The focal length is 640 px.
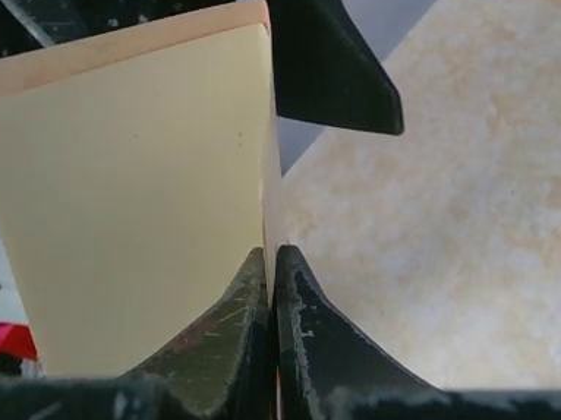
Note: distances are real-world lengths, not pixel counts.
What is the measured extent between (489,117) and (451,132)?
0.04 m

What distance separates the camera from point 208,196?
14.9 centimetres

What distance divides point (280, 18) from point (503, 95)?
16.91 inches

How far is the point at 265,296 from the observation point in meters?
0.11

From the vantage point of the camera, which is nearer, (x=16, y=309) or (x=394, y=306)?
(x=16, y=309)

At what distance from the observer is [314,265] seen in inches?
27.00

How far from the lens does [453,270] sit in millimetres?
543

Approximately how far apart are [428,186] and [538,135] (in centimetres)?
11.5

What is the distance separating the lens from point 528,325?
0.47 m

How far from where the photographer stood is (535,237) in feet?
1.63

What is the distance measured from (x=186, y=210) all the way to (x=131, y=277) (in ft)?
0.08

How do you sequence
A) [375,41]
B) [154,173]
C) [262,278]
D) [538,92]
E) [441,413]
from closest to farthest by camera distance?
[441,413] < [262,278] < [154,173] < [538,92] < [375,41]

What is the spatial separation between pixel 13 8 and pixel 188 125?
6.6 centimetres

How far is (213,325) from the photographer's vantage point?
0.319ft

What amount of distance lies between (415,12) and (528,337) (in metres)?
0.48

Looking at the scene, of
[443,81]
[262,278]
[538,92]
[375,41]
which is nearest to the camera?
[262,278]

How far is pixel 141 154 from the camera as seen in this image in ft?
0.46

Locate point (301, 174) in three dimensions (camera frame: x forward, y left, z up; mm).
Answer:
(781, -25, 44)

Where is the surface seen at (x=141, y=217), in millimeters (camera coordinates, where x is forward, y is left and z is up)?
(148, 32, -1)

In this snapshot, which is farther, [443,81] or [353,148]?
[353,148]

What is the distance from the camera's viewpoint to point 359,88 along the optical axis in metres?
0.19

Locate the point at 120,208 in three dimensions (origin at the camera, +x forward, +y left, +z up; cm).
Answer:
(14.6, 3.7, 0.1)

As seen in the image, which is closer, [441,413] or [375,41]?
[441,413]
